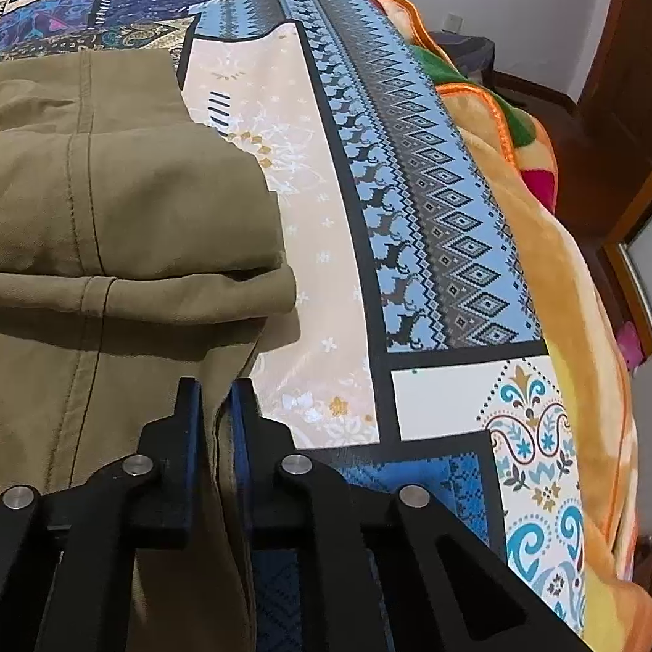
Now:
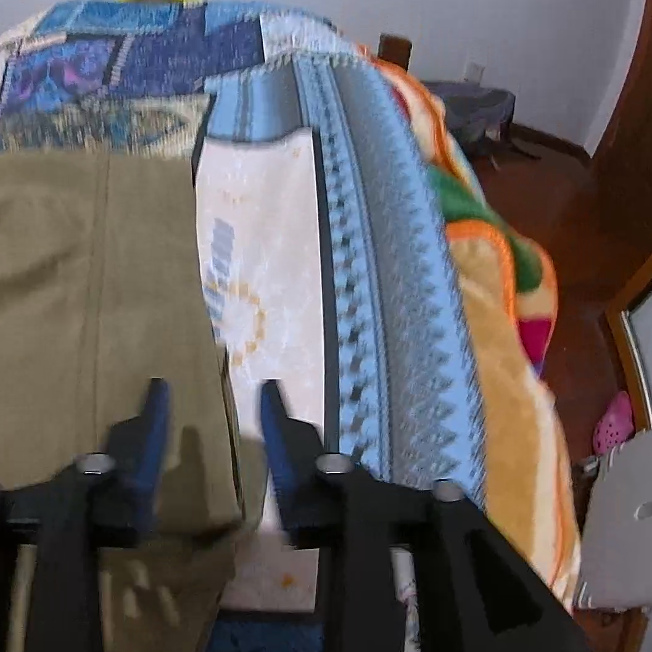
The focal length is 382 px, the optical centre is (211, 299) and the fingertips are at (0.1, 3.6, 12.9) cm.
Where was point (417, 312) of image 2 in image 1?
[423, 140]
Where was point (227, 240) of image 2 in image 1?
[224, 105]
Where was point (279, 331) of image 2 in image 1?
[285, 161]
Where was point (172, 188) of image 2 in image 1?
[154, 67]
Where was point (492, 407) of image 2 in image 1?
[516, 225]
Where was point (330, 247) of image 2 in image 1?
[325, 97]
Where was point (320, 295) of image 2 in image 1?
[322, 130]
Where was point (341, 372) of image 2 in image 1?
[357, 182]
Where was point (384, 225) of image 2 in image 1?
[375, 80]
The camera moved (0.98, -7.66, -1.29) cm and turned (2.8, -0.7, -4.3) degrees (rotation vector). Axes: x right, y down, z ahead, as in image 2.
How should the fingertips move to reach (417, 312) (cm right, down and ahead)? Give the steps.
In image 1: (423, 140)
Lens distortion: too large to triangulate
Depth by eye ≈ 19.3 cm
Right of the camera ≈ 11.7 cm
Down from the camera ≈ 0.7 cm
Offset = (right, down, depth) − fingertips = (11.7, 0.7, 19.3) − (0.1, 3.6, 12.9) = (11.6, -2.9, 6.4) cm
Between the fingers? no
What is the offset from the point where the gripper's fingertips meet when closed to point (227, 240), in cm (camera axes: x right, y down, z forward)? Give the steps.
In image 1: (224, 105)
Lens distortion: too large to triangulate
Depth by eye ≈ 24.0 cm
Right of the camera = (x − centre x) × depth / focal length = (227 − 211) × 24.0 / 382 = 1.0 cm
Down from the camera = (y − centre y) × depth / focal length = (240 − 299) × 24.0 / 382 = -3.7 cm
Offset = (right, down, depth) − fingertips = (1.0, -3.7, 24.0) − (0.1, 3.6, 12.9) = (0.9, -7.3, 11.1) cm
Between the fingers? no
